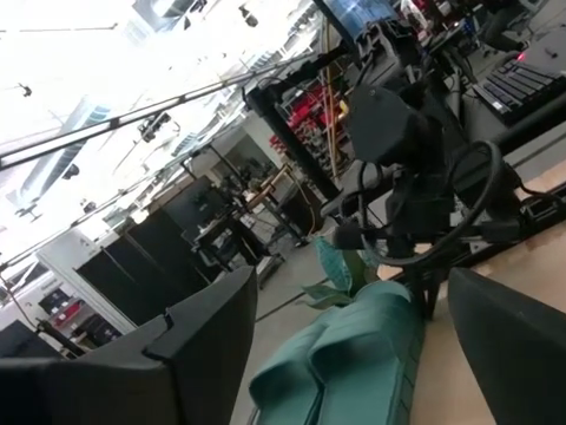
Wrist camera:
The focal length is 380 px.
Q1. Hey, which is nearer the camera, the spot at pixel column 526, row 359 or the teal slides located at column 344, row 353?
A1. The spot at pixel column 526, row 359

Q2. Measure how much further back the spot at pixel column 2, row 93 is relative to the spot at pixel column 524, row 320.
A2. 3.274 m

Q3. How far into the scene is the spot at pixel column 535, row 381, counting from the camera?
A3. 0.066 m

